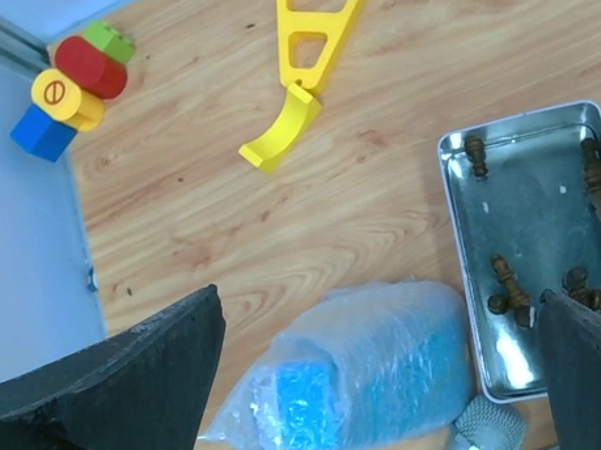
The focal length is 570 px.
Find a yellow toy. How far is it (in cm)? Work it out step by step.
Location: (265, 151)
Edges: (252, 164), (308, 93)
Size in the image = sqrt((308 - 252)**2 + (164 - 93)**2) = 90 px
Physical size ~ 7.5 cm
Distance = focal length * physical size / size in the image = 570 * 7.5 / 90 = 47.5 cm
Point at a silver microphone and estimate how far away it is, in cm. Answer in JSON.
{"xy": [487, 428], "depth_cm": 37.3}
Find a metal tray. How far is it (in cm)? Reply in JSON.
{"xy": [527, 221], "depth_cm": 42.9}
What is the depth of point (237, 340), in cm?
47.5
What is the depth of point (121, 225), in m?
0.52
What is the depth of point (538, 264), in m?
0.42
